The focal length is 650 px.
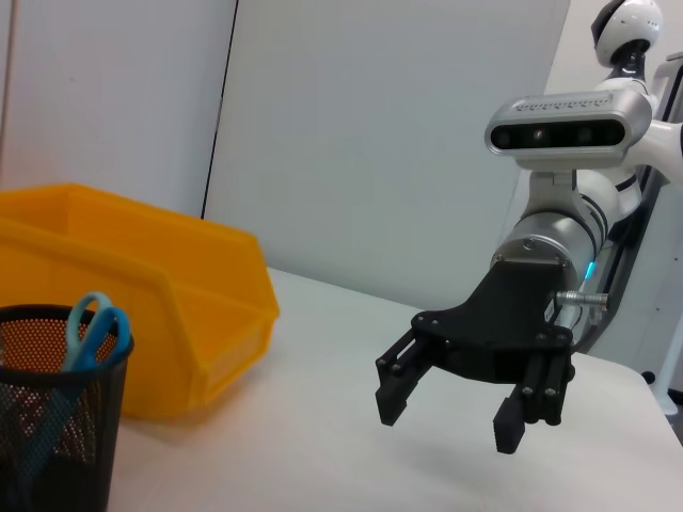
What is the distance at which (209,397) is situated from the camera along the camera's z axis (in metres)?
0.46

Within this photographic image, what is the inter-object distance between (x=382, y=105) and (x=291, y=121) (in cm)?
12.3

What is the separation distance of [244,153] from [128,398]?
19.37 inches

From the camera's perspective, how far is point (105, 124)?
626 mm

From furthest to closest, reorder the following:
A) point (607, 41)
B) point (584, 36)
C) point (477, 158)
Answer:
point (584, 36)
point (607, 41)
point (477, 158)

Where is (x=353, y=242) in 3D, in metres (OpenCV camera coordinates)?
(0.026, -0.022, 0.878)

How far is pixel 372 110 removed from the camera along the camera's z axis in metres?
0.83

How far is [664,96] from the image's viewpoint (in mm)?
1992

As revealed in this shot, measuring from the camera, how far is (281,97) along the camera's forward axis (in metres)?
0.86

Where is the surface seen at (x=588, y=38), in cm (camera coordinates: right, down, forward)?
(93.5, -81.1, 241.6)

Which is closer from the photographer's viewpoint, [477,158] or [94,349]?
[94,349]

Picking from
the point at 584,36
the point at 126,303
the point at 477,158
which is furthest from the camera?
the point at 584,36

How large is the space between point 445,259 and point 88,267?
1.706ft

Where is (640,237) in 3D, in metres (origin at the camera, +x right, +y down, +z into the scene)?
(0.913, -0.064, 1.955)

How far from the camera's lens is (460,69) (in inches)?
31.34

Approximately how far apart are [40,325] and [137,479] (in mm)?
114

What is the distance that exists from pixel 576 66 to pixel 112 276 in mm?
2391

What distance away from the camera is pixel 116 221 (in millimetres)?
571

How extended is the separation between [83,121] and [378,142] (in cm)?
37.8

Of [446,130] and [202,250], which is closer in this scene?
[202,250]

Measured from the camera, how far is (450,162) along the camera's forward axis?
0.82 m

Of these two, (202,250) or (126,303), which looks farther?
(202,250)

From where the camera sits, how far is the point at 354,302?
2.679ft
